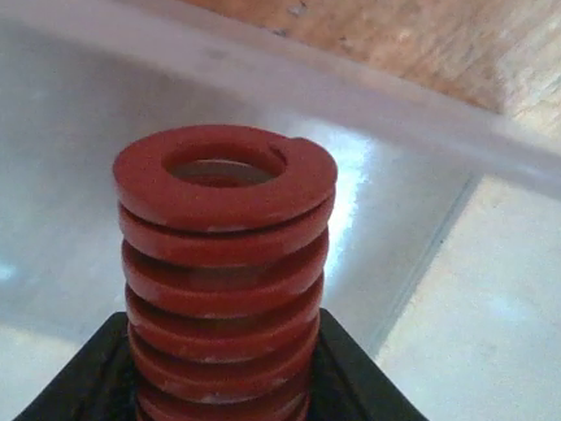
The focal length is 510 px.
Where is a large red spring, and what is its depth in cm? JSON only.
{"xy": [227, 204], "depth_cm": 6.0}
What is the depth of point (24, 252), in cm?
12.4
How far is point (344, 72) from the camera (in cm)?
10.6
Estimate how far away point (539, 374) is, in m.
0.14
